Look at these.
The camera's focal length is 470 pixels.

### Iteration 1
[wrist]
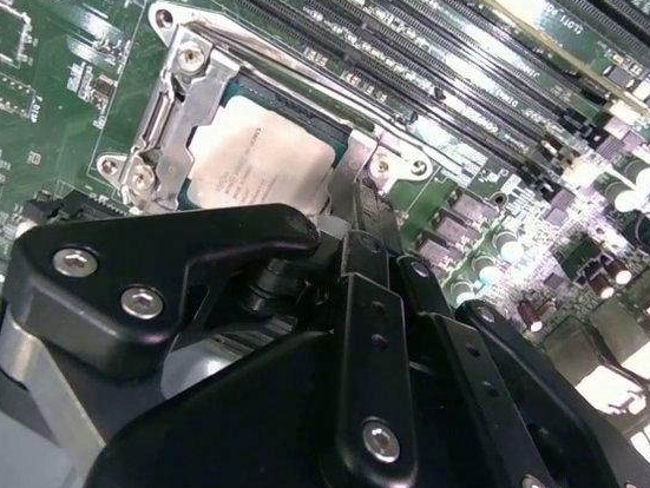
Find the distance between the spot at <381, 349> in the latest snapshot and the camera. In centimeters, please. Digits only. 8.1
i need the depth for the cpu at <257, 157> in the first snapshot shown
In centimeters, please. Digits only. 15.6

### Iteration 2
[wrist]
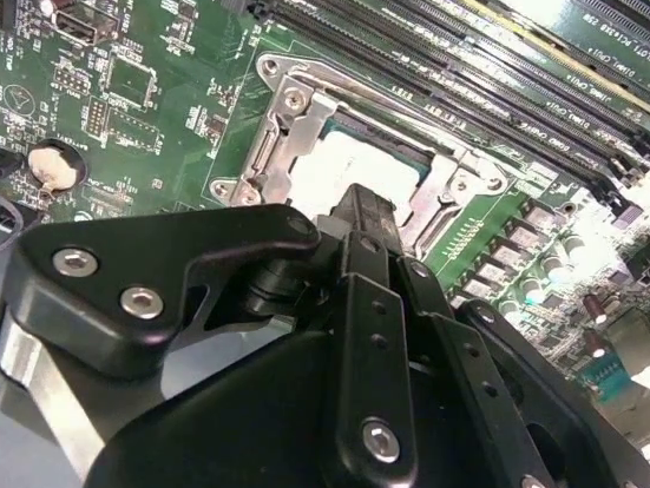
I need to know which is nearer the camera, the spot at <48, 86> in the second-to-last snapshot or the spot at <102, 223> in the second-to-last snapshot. spot at <102, 223> in the second-to-last snapshot
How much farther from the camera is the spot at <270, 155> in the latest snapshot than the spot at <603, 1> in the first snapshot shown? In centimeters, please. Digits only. 5.3
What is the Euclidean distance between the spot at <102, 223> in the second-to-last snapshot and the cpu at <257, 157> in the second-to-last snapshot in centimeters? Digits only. 8.2
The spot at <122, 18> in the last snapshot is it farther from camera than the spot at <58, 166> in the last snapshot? no
